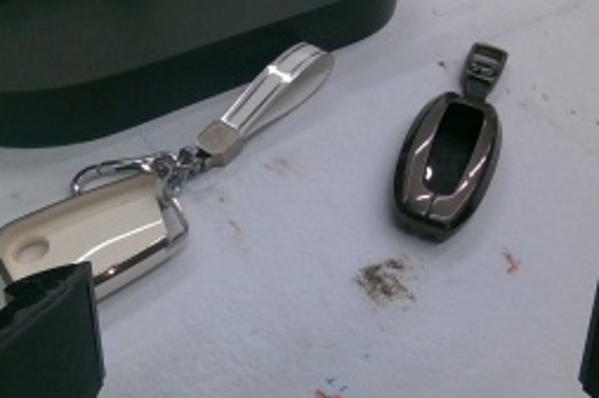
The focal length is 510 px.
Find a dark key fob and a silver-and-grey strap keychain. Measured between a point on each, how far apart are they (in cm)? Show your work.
Dark key fob: at (446, 158), depth: about 21.9 cm
Silver-and-grey strap keychain: at (119, 227), depth: about 18.7 cm
Difference across the image: about 13.3 cm
Depth difference = 21.9 - 18.7 = 3.2 cm
Distance = sqrt(difference across the image^2 + depth difference^2) = sqrt(13.3^2 + 3.2^2) = 13.7 cm
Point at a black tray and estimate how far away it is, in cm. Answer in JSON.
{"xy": [31, 60], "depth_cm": 26.0}
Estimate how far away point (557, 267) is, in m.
0.211
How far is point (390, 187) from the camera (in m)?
0.230
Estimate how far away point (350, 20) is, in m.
0.280
